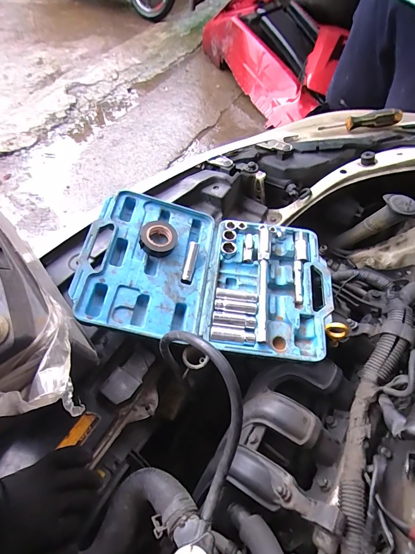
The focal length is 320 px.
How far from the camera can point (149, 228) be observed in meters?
0.51

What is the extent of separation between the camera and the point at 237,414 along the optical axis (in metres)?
0.32

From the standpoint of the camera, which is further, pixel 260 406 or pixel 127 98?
pixel 127 98

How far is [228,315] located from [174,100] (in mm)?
2039

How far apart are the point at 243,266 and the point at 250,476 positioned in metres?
0.30

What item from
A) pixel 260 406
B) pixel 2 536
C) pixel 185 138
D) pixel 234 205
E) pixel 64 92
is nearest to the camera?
pixel 2 536

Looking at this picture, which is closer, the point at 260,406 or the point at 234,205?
the point at 260,406

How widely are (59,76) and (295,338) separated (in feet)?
8.29

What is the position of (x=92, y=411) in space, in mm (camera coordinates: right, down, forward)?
(-162, 188, 445)

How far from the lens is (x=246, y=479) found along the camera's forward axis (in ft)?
1.31

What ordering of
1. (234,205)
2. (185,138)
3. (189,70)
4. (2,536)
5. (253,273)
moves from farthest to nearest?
(189,70) → (185,138) → (234,205) → (253,273) → (2,536)

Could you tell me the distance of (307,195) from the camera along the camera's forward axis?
2.063 ft

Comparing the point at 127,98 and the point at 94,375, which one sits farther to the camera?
the point at 127,98

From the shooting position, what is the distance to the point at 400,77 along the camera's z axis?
3.096 ft

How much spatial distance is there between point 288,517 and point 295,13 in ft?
8.40

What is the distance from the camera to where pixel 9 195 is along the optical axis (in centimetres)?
156.4

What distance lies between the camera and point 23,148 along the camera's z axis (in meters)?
1.71

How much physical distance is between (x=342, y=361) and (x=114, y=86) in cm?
226.7

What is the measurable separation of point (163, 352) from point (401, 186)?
633 millimetres

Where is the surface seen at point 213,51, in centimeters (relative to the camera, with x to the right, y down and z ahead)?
(4.3, -154.6, 217.6)

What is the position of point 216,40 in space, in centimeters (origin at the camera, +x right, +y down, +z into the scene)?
(5.9, -150.7, 202.2)

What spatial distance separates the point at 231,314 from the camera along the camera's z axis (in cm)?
48.2

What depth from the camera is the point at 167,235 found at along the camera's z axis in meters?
0.52
